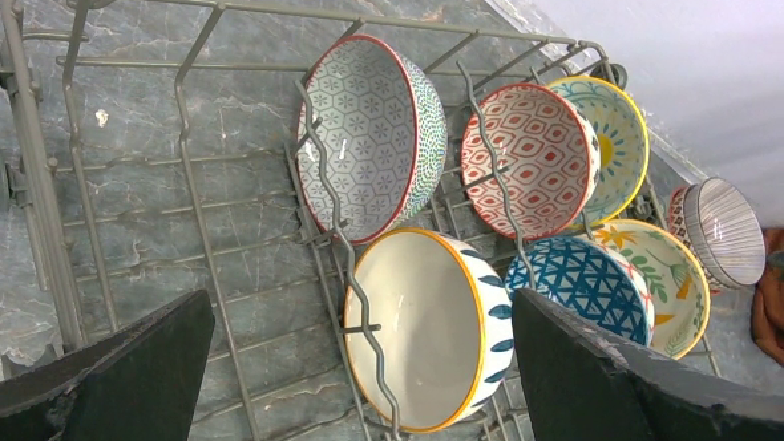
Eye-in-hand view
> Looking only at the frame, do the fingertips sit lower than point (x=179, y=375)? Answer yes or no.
No
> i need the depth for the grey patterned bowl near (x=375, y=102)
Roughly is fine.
309mm
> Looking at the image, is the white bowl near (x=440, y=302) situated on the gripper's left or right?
Right
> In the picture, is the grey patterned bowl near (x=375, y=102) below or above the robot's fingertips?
Above
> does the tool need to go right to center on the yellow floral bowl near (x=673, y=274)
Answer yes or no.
Yes
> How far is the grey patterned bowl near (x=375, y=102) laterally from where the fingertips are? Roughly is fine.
Right 9mm
